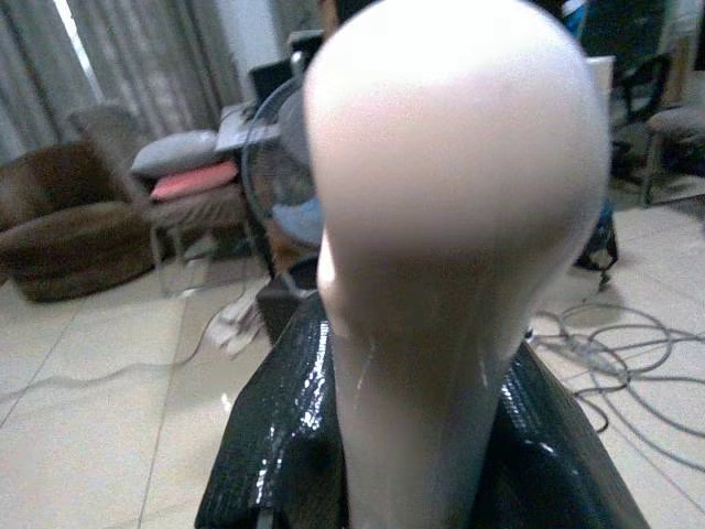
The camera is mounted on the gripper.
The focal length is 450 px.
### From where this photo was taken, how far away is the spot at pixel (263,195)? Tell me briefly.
Somewhere near 39.7 inches.

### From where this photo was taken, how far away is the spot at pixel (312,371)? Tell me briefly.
Somewhere near 2.4 inches.

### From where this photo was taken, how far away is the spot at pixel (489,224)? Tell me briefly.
Somewhere near 2.0 inches.

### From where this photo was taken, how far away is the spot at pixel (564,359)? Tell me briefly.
Somewhere near 43.6 inches.

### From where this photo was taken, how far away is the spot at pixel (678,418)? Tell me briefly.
Somewhere near 36.1 inches.

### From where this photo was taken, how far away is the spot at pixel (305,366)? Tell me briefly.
Somewhere near 2.4 inches.

